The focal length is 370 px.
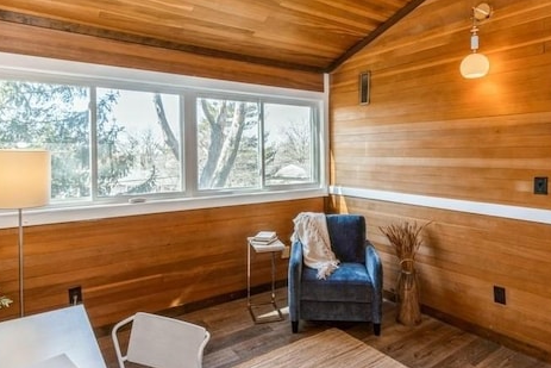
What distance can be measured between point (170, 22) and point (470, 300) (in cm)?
326

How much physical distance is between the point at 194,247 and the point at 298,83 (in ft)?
6.63

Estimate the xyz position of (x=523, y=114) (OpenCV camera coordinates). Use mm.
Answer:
(1729, -482, 2421)

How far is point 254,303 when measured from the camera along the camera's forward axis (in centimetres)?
357

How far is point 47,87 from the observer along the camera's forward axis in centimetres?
281

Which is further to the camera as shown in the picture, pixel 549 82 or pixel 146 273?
pixel 146 273

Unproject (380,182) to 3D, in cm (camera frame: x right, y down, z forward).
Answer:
(105, -2, 358)

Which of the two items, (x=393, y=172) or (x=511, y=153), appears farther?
(x=393, y=172)

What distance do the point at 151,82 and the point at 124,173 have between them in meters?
0.80

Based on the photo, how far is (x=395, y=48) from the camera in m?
3.32

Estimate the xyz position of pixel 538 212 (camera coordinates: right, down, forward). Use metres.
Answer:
(1.80, 0.19, 2.39)

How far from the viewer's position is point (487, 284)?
2.74 metres

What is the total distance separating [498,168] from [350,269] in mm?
1386

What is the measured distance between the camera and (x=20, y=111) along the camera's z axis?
8.95 ft

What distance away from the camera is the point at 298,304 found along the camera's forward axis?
2.92m

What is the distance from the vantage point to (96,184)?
3.04 metres

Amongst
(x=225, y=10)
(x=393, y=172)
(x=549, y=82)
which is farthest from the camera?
(x=393, y=172)

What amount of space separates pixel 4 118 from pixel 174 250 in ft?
5.23

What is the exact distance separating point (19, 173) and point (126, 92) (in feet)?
4.23

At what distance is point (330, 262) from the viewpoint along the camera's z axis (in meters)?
3.10

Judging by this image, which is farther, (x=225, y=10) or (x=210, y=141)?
(x=210, y=141)

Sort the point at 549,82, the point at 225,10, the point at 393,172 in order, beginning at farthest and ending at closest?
the point at 393,172, the point at 225,10, the point at 549,82

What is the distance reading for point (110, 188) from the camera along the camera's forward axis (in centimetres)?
311
